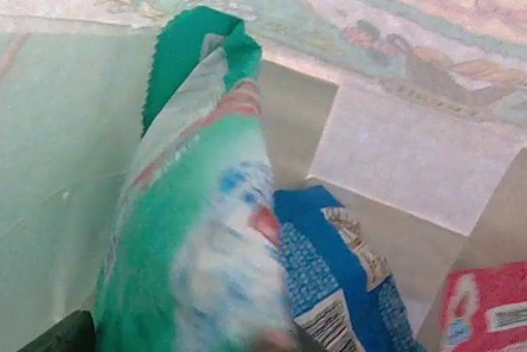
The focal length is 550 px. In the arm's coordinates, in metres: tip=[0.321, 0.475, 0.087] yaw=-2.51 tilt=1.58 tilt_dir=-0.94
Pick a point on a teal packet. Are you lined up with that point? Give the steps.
Teal packet: at (192, 309)
Where the gripper would land if lowered straight down: (189, 319)
Offset right in the image: about -0.002 m
Offset up in the image: about -0.021 m
Image right, in the arm's axes = (cos(yaw), sin(yaw)) = (cos(-2.51), sin(-2.51)) = (-0.807, -0.590)
Image up, in the arm's axes = (-sin(yaw), cos(yaw)) = (0.590, -0.807)
Move = offset right * image right + offset up * image up = -0.002 * (-0.807, -0.590) + (-0.021) * (0.590, -0.807) = (-0.011, 0.018) m
Goal = tip + move = (0.321, 0.475) + (-0.011, 0.018) = (0.310, 0.493) m
Length of the move = sqrt((-0.011)^2 + 0.018^2) = 0.021 m
Lined up (within 0.02 m)? 0.021 >= 0.02, so no
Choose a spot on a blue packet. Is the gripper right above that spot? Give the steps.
Blue packet: at (346, 302)
Where the gripper would land if lowered straight down: (189, 319)
Offset right in the image: about 0.058 m
Offset up in the image: about 0.030 m
Image right, in the arm's axes = (cos(yaw), sin(yaw)) = (cos(-2.51), sin(-2.51)) = (-0.807, -0.590)
Image up, in the arm's axes = (-sin(yaw), cos(yaw)) = (0.590, -0.807)
Move = offset right * image right + offset up * image up = 0.058 * (-0.807, -0.590) + 0.030 * (0.590, -0.807) = (-0.029, -0.058) m
Goal = tip + move = (0.321, 0.475) + (-0.029, -0.058) = (0.292, 0.417) m
Length of the move = sqrt((-0.029)^2 + (-0.058)^2) = 0.065 m
Lined up (within 0.02 m)? 0.065 >= 0.02, so no
